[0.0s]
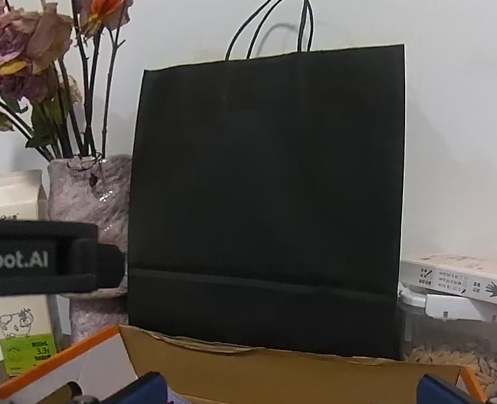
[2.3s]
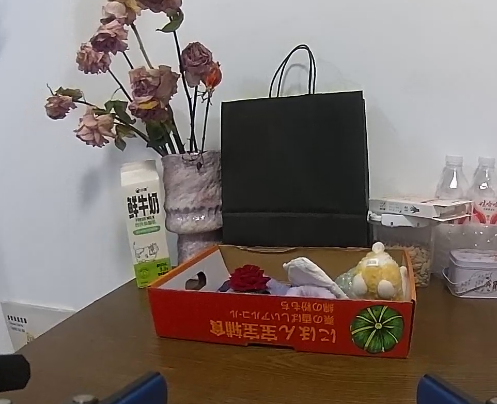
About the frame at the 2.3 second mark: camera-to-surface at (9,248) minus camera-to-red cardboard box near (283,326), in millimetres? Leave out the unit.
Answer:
679
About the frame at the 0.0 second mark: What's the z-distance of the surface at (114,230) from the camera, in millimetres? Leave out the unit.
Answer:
376
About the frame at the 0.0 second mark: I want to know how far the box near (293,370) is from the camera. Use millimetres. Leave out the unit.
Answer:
296
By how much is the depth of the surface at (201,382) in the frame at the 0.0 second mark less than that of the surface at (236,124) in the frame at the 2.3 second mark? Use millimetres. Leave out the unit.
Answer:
341
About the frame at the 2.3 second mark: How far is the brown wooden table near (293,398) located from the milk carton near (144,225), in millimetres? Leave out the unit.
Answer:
461
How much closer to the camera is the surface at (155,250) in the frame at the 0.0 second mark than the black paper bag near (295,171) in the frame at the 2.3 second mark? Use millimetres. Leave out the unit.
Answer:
278
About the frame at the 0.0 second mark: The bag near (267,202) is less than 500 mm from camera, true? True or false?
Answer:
true
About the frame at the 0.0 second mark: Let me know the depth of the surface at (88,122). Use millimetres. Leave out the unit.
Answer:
361
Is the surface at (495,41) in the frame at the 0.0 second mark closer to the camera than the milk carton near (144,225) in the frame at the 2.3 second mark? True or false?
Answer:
true
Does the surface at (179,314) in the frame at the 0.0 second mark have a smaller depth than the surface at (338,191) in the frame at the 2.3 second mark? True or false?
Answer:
true
